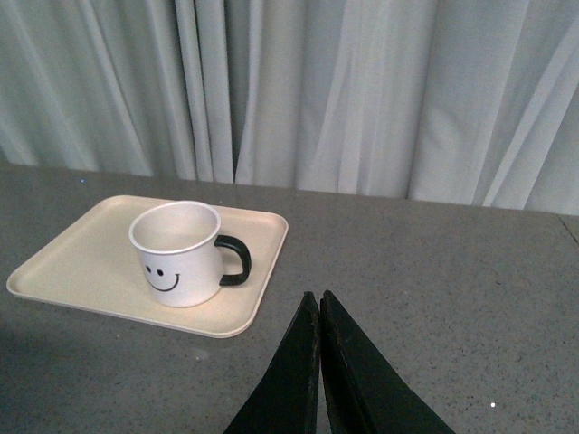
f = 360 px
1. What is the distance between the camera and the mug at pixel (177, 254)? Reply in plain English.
Around 34 cm.
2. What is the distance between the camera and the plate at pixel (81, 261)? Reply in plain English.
Around 46 cm.
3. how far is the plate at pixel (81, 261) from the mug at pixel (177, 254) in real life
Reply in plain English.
The distance is about 21 cm.
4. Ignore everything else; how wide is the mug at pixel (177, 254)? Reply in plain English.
About 9 cm.
